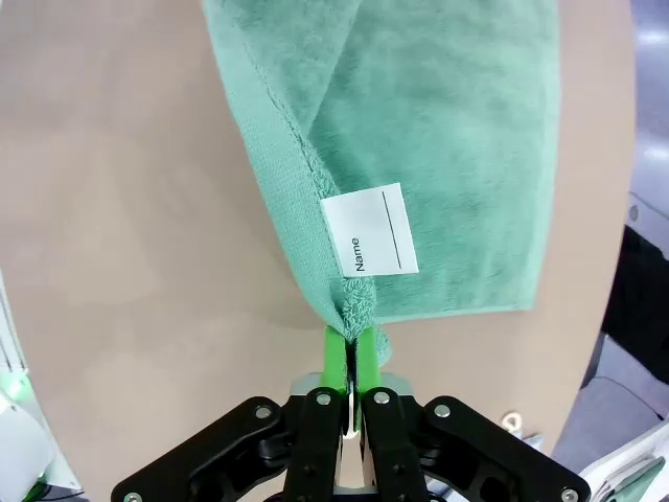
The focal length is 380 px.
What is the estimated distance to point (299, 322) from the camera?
0.936 feet

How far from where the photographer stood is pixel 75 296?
0.246 meters

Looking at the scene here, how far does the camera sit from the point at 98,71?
0.203m

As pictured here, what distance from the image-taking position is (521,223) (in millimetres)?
294

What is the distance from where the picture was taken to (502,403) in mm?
358

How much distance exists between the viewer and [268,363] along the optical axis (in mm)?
291

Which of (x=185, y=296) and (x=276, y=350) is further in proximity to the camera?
(x=276, y=350)

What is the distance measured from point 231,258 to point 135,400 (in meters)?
0.158

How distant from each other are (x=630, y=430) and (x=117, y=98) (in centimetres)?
334.0

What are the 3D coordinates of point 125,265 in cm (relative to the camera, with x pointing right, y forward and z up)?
(-15.3, 24.8, -0.4)

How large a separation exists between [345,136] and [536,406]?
0.362 meters

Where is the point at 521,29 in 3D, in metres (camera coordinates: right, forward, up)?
(0.151, 0.244, 0.188)

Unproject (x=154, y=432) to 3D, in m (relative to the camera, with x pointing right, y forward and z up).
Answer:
(-0.166, 0.293, -0.156)

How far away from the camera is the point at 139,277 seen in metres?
0.252

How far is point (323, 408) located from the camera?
0.361 feet

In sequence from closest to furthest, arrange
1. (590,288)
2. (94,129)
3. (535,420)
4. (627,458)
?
1. (94,129)
2. (590,288)
3. (535,420)
4. (627,458)

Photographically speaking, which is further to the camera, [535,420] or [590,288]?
[535,420]

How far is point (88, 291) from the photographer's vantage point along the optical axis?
0.810ft

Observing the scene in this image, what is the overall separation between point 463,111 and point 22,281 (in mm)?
372

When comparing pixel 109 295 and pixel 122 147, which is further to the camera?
pixel 109 295

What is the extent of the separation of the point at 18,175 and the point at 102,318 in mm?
133

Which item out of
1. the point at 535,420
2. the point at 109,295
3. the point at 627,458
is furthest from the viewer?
the point at 627,458

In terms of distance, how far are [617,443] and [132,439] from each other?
314.5cm
